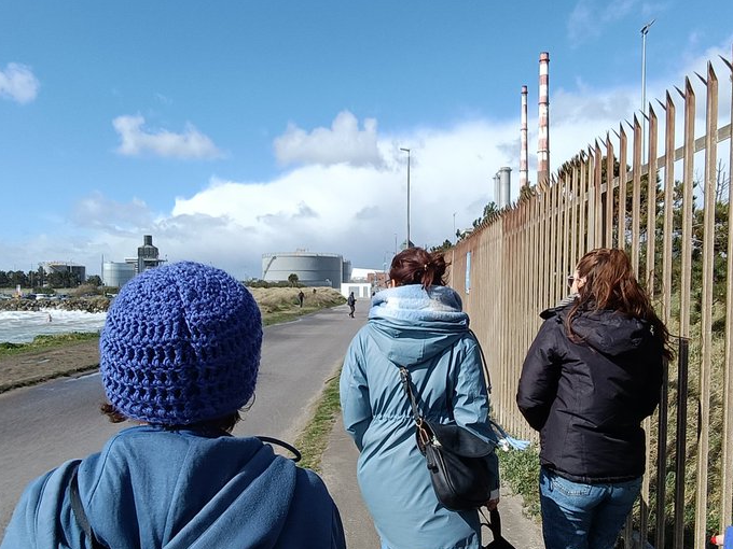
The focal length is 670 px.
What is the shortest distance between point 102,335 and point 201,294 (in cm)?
19

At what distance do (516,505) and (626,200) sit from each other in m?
2.46

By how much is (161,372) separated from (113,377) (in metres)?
0.10

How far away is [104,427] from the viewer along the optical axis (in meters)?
8.22

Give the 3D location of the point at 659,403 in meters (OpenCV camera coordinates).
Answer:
(1.35, 0.59, 2.99)

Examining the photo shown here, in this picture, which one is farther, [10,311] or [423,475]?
[10,311]

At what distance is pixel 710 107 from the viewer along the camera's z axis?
2.64 meters

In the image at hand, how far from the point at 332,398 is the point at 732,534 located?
28.4 ft

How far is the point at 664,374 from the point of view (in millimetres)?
2853

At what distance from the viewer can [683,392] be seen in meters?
2.86

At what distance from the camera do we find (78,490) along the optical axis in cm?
117

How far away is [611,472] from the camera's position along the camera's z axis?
2.64 meters

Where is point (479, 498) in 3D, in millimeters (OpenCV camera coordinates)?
(419, 836, 2433)

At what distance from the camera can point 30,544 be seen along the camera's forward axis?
1.15 metres

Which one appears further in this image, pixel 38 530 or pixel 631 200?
pixel 631 200

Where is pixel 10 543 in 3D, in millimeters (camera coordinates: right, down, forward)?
(-630, 479, 1203)

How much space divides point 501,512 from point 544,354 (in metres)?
2.42

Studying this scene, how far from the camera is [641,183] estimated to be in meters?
3.50

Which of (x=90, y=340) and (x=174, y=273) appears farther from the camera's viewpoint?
(x=90, y=340)

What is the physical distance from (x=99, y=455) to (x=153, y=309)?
10.8 inches

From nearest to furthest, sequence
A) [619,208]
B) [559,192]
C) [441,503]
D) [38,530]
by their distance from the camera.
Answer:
[38,530]
[441,503]
[619,208]
[559,192]

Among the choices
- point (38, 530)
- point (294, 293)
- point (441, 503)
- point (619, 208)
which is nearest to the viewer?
point (38, 530)

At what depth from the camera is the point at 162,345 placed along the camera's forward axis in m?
1.23
